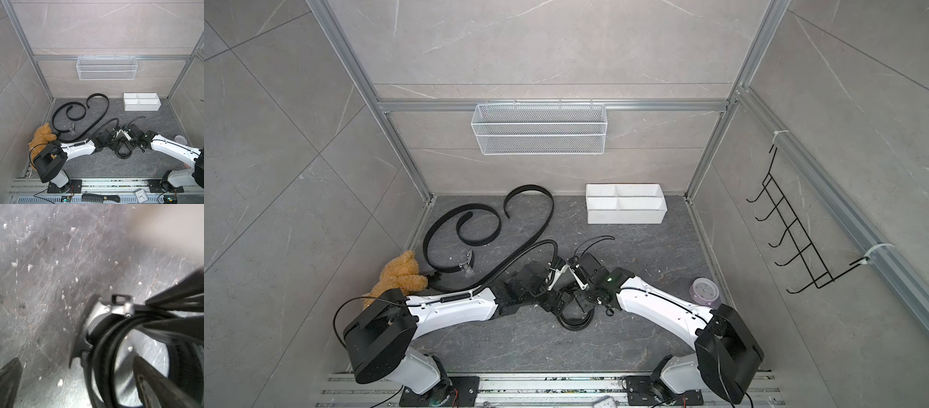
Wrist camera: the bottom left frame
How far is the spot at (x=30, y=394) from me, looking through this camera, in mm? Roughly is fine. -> 129 mm
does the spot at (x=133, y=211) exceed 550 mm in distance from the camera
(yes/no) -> no
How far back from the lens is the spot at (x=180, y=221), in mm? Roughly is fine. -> 324 mm
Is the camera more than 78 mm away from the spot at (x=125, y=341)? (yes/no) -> yes
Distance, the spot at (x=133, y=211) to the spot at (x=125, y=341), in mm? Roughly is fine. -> 278 mm
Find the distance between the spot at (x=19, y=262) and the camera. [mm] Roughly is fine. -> 163 mm
